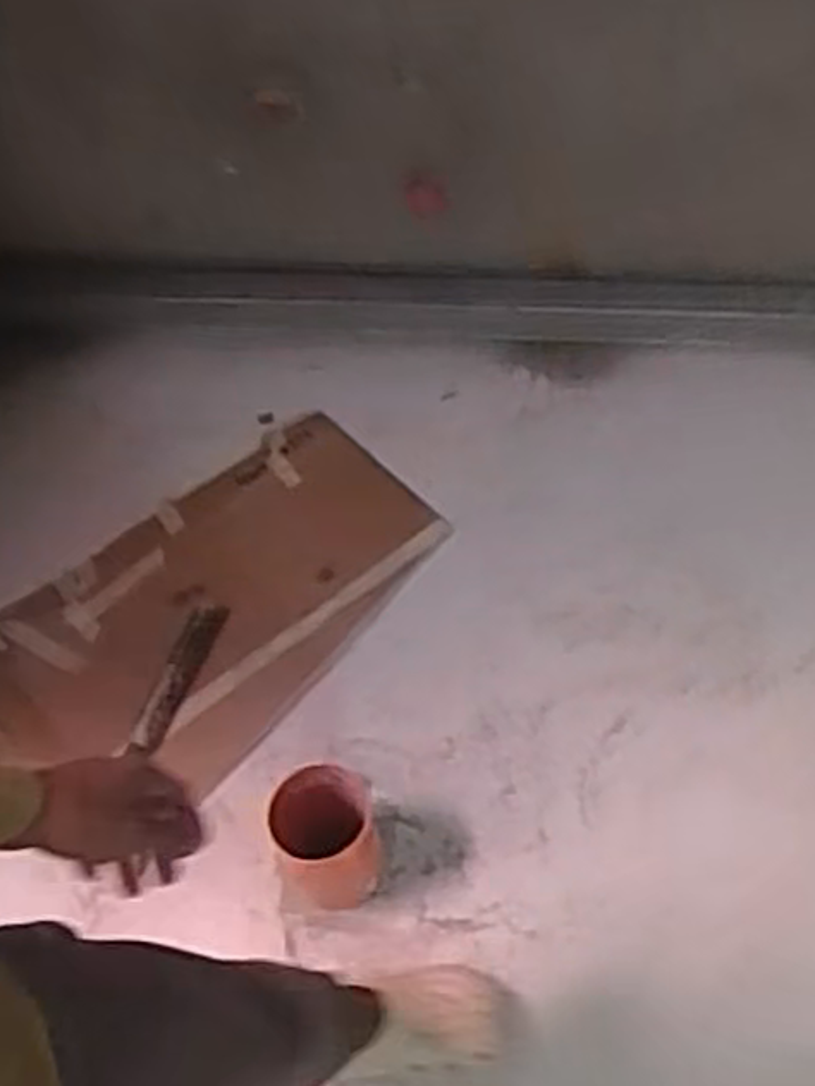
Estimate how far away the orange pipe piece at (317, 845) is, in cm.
137.4
